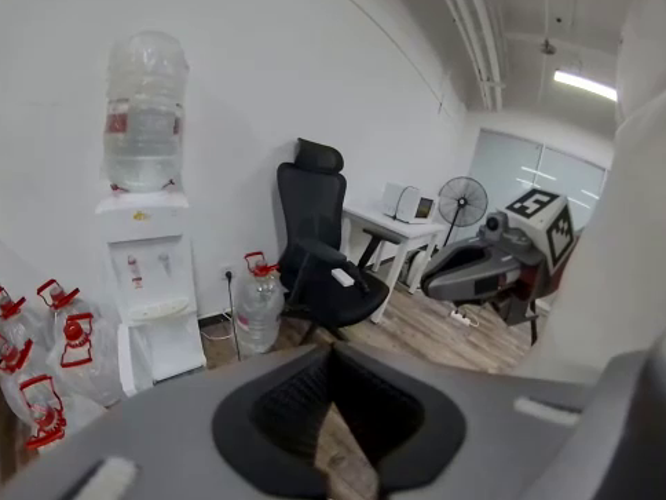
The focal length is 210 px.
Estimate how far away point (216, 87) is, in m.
0.727
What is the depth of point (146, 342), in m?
0.674
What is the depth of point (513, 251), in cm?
19.1
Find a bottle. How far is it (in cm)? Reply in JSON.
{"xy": [260, 294], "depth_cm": 97.7}
